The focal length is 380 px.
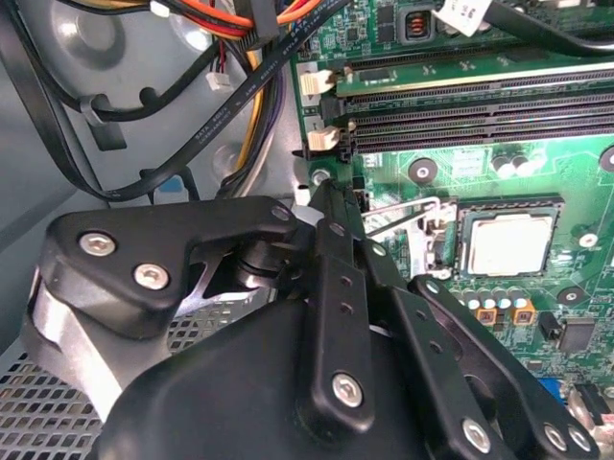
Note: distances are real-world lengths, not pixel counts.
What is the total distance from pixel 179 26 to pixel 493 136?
0.129 meters

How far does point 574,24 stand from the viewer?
0.126 m

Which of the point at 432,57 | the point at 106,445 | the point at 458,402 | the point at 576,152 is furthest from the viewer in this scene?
the point at 576,152

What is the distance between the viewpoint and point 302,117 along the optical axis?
153mm

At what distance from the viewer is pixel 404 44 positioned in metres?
0.129

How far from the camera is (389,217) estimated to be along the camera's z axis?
16.9cm

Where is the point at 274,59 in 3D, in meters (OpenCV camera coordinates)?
(-0.011, -0.057, 0.128)

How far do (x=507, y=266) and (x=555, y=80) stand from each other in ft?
0.271

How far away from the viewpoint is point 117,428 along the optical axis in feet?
0.164

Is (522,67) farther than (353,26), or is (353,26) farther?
(353,26)

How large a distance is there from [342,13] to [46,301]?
12.3 cm

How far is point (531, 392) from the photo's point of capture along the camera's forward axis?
8.8cm

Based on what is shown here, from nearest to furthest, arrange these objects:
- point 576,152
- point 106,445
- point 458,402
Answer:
point 106,445
point 458,402
point 576,152

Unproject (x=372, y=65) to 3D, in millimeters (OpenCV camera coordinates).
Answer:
(23, -57, 132)

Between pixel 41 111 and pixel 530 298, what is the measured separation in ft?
0.715

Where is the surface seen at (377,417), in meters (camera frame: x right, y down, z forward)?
(0.013, 0.034, 0.068)

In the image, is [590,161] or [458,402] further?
[590,161]

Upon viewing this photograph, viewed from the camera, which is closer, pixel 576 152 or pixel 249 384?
pixel 249 384

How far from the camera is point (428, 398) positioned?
71 millimetres

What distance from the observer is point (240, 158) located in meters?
0.154

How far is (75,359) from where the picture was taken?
69mm

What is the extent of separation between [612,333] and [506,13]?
18.3 centimetres

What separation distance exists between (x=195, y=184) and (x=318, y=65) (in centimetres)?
8.5
